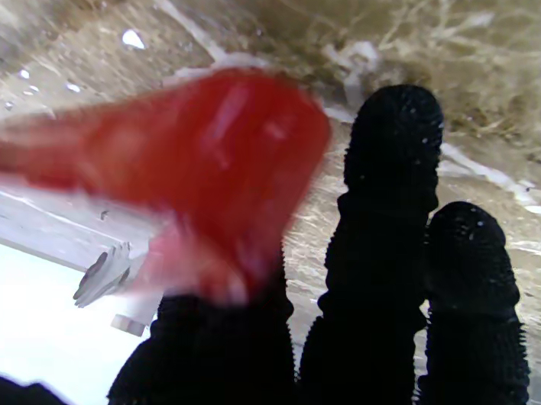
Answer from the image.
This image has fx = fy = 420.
Query: How far into the scene is the point at <404, 40>, counting from the camera?
Result: About 0.086 m.
Query: How far into the scene is the point at <489, 43>, counting from the camera?
Result: About 0.082 m.
Query: How far into the scene is the point at <374, 31>, counting from the camera?
Result: About 0.085 m.
Query: How far into the scene is the point at <82, 78>, counting from the camera?
Result: About 0.126 m.
Query: How far into the scene is the point at <84, 45>, counting from the camera?
Result: About 0.111 m.
Query: How far into the scene is the point at <404, 69>, counting from the camera?
Result: About 0.093 m.
Query: Report the depth value at the point at <31, 76>.
Result: About 0.131 m.
Query: Say how far the point at <31, 76> is from the point at <84, 45>.
Result: About 0.035 m.
